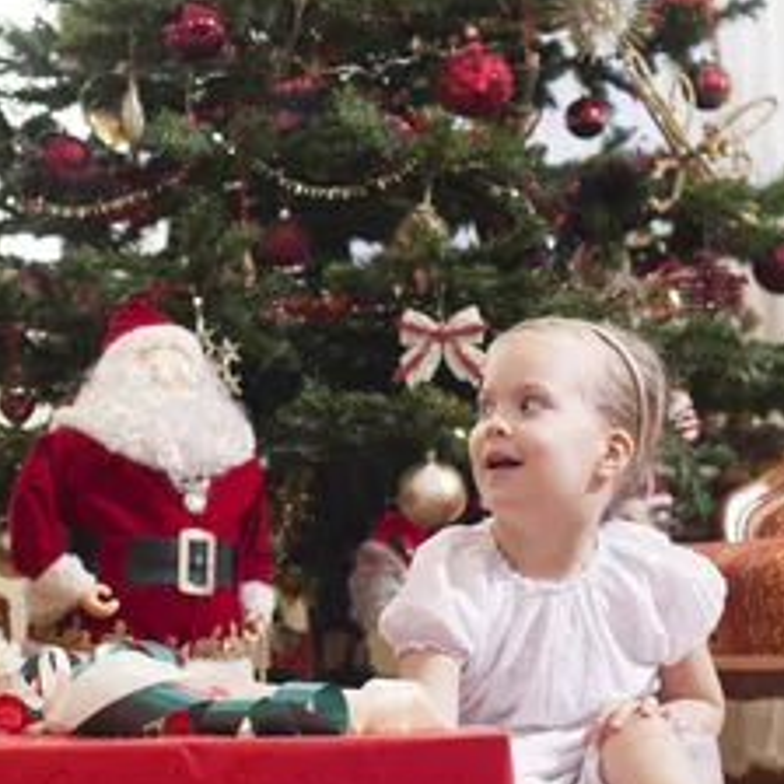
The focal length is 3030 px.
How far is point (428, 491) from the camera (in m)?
4.54
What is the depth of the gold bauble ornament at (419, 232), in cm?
462.5
